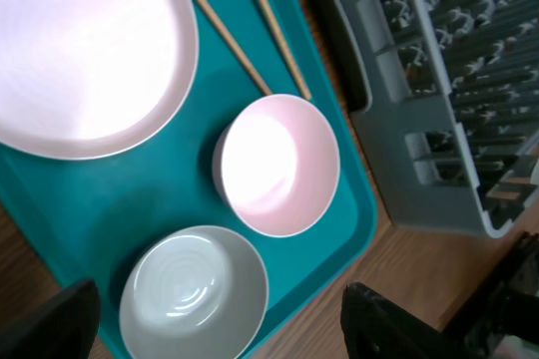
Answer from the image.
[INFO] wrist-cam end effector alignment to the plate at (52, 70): left: 12.4cm and up: 4.1cm
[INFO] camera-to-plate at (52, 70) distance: 23.6cm
